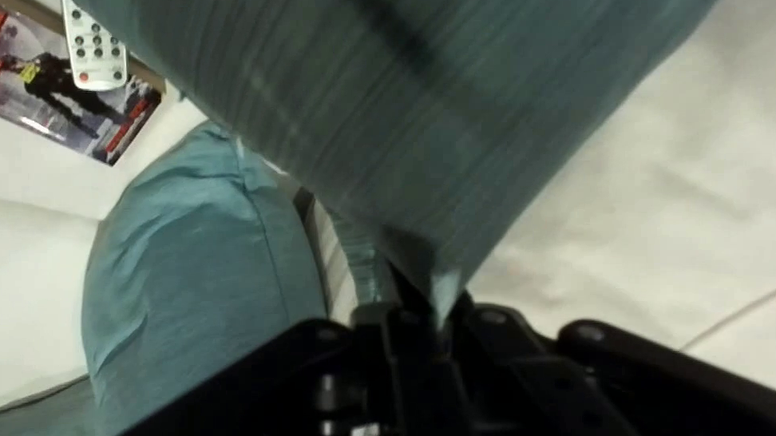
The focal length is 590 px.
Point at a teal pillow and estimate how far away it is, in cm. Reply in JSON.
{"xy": [191, 277], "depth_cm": 58.5}
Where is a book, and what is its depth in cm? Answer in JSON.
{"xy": [25, 94], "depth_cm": 52.4}
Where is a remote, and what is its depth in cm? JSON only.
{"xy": [94, 43], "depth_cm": 49.2}
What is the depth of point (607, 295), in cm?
42.1
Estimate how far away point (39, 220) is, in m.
0.670
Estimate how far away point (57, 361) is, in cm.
85.9
